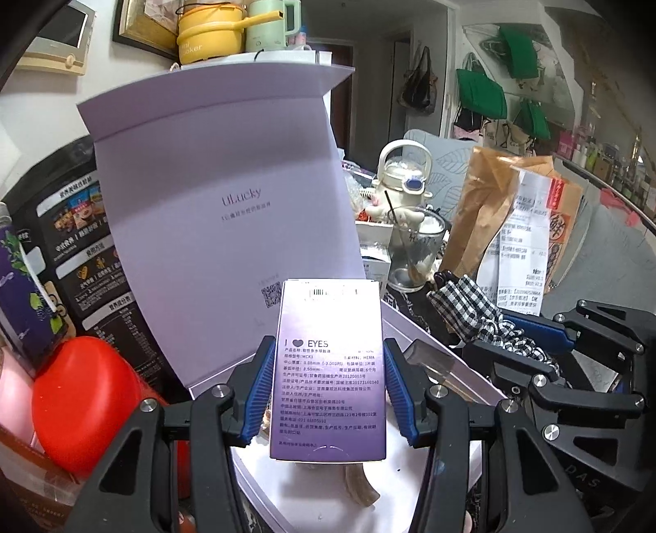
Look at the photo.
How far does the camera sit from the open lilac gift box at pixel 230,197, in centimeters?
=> approximately 18.3 cm
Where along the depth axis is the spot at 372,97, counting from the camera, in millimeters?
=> approximately 2571 mm
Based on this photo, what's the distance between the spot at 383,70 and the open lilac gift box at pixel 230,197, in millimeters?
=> approximately 3237 mm
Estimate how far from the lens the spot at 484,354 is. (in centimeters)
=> approximately 10.4 cm
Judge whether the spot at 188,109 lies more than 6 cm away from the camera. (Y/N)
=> Y
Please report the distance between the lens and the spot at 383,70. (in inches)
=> approximately 86.8 in
